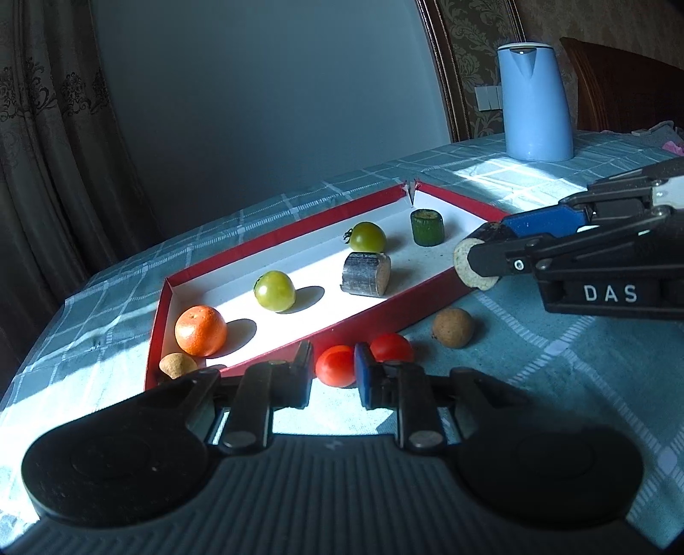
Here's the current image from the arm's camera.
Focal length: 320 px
The range from the camera to the surface at (358, 36) is 0.900 m.
Looking at the surface at (157, 428) and the surface at (229, 347), the one further back is the surface at (229, 347).
Looking through the camera, the surface at (533, 96) is about 0.426 m away.
Of the surface at (287, 180) and the surface at (561, 256), the camera is farther from the surface at (287, 180).
Looking through the camera, the surface at (406, 412) is about 0.072 m away.
The distance of the surface at (229, 347) from the surface at (287, 180) is about 1.017 m.
